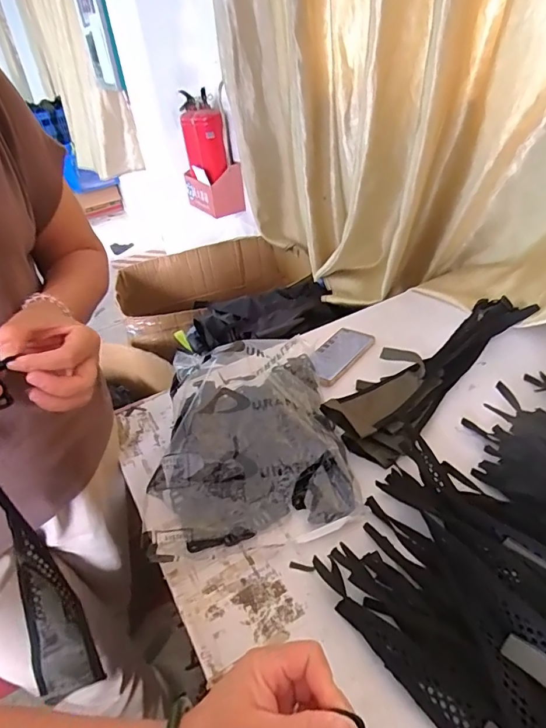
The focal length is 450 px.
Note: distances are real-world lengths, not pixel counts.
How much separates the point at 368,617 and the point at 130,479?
363mm

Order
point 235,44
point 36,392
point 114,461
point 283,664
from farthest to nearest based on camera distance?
point 235,44 → point 114,461 → point 36,392 → point 283,664

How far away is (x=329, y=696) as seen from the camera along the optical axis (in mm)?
296

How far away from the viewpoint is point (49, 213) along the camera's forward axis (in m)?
0.570

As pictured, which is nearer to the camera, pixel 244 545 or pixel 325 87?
pixel 244 545

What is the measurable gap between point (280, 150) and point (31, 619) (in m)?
1.536

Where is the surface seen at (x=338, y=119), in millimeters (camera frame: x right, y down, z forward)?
(179, -665, 1221)

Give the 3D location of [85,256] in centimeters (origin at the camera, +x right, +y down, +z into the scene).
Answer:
(-24.4, -13.9, 58.4)

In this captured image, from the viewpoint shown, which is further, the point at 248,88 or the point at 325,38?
the point at 248,88

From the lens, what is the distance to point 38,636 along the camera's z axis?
48.1 cm

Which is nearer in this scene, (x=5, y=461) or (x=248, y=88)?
(x=5, y=461)

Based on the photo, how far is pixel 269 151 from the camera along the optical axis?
1.627m

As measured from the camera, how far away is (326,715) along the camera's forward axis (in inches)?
11.13

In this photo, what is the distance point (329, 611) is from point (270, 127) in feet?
4.972

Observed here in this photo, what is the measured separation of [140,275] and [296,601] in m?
1.397

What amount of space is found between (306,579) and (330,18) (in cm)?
123.6

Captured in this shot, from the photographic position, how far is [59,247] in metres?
0.600

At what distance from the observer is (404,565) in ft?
1.583

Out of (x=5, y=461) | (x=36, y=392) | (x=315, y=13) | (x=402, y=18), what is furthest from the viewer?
(x=315, y=13)

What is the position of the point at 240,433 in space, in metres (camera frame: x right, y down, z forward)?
(-0.044, 0.093, 0.600)

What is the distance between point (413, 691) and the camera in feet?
1.310

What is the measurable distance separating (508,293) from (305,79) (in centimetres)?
79.2

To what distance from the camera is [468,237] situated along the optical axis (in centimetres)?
102.1
